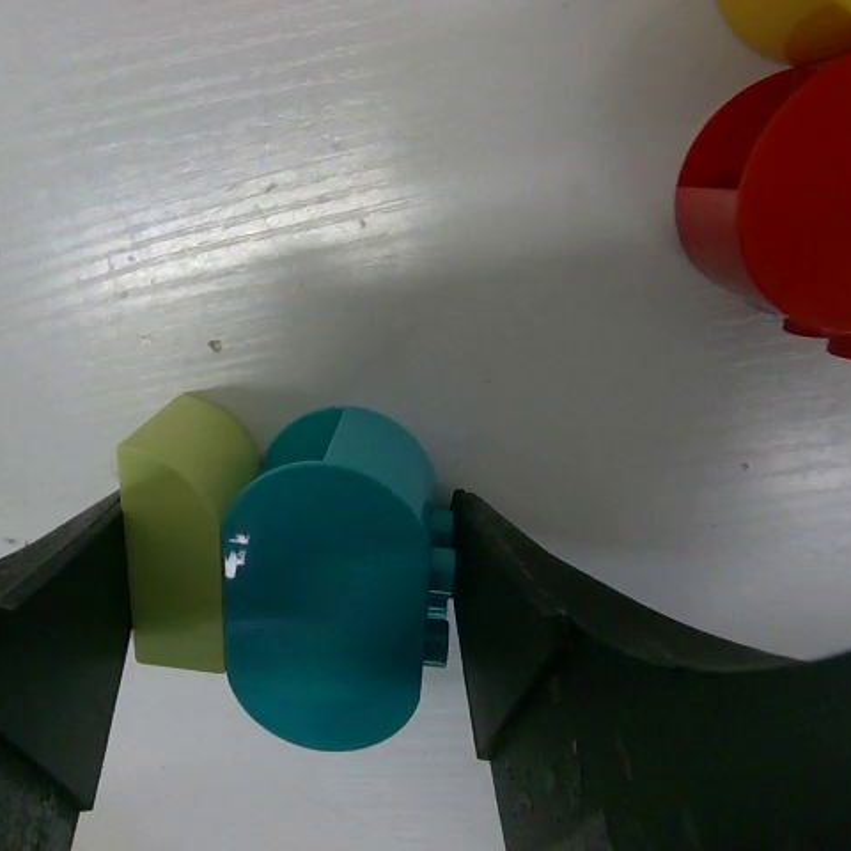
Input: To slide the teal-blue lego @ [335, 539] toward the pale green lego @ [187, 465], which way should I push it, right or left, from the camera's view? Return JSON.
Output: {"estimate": "left"}
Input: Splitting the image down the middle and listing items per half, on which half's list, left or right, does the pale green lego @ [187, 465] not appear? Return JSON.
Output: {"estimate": "right"}
